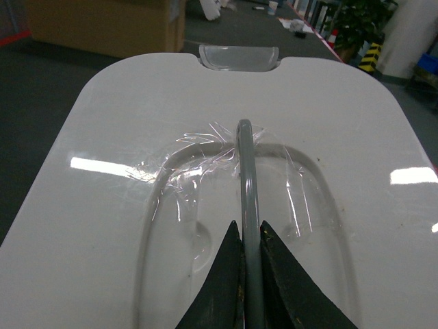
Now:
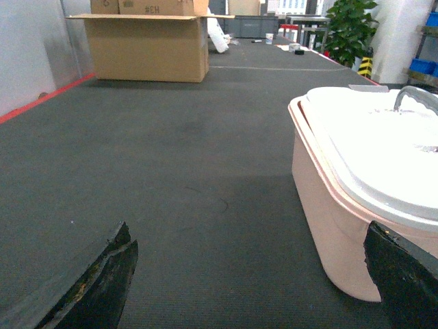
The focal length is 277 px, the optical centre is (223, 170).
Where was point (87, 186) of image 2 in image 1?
out of view
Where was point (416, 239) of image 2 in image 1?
out of view
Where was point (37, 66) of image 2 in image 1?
out of view
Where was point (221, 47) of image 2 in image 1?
[210, 14]
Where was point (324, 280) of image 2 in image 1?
out of view
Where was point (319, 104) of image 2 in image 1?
hidden
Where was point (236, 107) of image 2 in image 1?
hidden
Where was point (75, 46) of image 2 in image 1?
out of view
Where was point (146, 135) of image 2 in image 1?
hidden
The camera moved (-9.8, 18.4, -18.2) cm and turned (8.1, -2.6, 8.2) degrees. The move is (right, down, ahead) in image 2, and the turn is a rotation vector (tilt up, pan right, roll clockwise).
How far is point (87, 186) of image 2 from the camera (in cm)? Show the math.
Match in image 1: out of view, so can't triangulate
Estimated depth ~ 50.2 cm
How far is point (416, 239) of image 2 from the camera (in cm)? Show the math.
Match in image 1: out of view, so can't triangulate
Estimated depth ~ 21.4 cm
